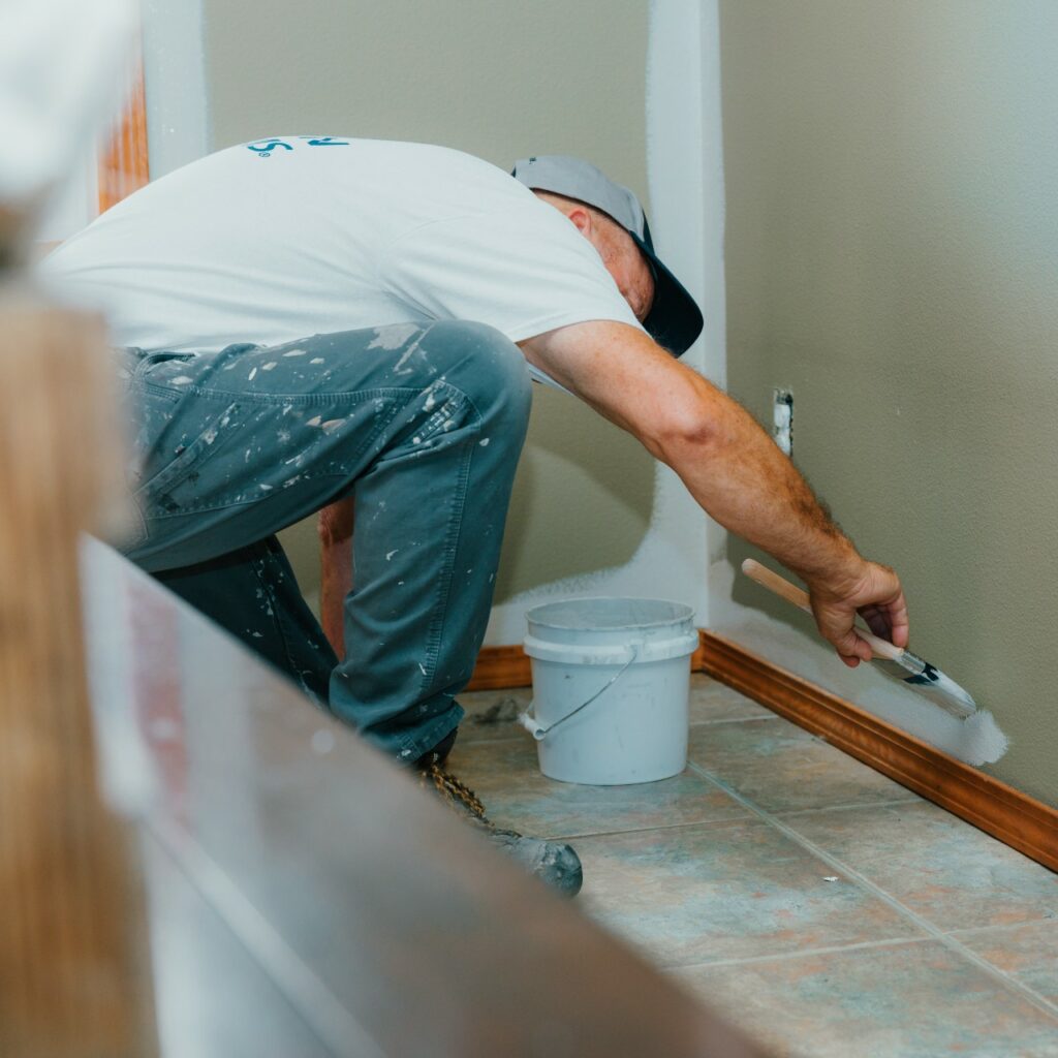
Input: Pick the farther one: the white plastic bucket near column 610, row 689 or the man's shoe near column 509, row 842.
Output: white plastic bucket
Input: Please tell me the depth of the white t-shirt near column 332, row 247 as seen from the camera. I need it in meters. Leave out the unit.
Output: 2.228
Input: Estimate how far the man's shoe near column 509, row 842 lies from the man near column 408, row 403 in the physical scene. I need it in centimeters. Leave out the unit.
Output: 49.4
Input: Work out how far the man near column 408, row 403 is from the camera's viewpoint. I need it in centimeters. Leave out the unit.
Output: 213.5
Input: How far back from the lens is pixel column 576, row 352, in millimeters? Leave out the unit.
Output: 2126
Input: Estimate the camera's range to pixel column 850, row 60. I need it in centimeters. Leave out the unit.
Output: 259.8
